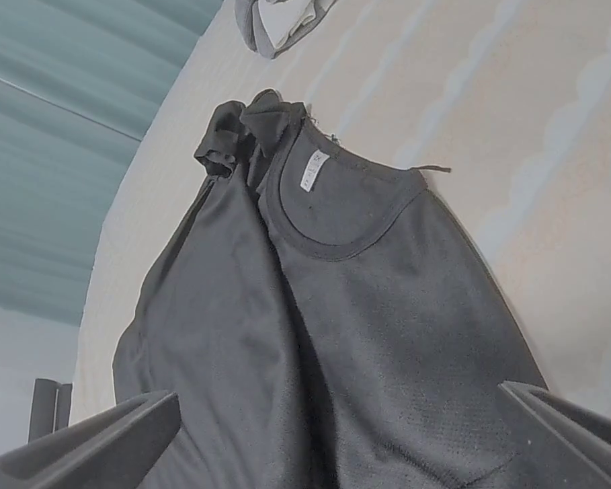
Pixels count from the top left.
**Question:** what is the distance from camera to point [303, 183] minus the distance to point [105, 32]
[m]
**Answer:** -0.971

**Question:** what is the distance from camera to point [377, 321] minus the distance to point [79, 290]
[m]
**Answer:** -1.993

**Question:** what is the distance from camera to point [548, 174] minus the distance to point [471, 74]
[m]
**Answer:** -0.044

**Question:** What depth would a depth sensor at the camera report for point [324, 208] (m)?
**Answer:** 0.239

